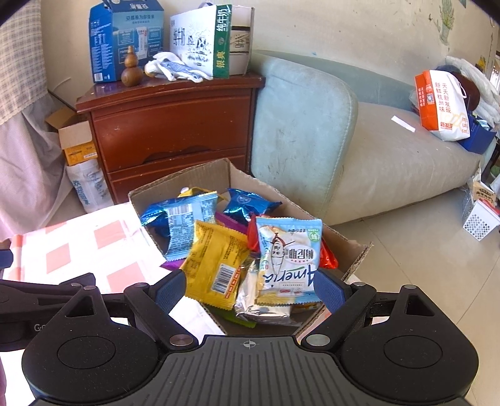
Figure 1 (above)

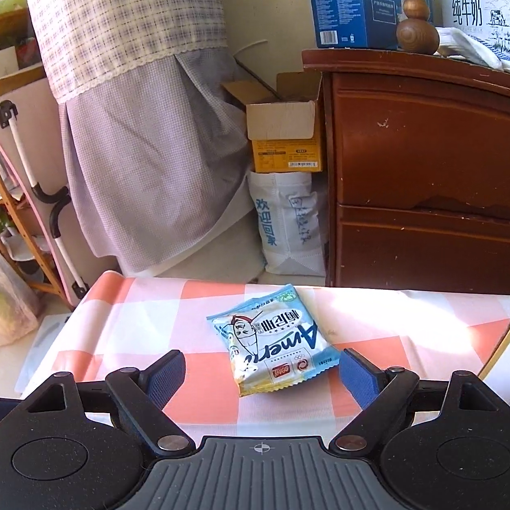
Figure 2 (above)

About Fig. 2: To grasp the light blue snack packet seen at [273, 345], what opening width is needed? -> 6.1 centimeters or so.
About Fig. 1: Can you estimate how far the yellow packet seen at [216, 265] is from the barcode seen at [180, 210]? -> roughly 8.5 centimeters
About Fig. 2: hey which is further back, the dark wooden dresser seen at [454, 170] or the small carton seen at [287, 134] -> the small carton
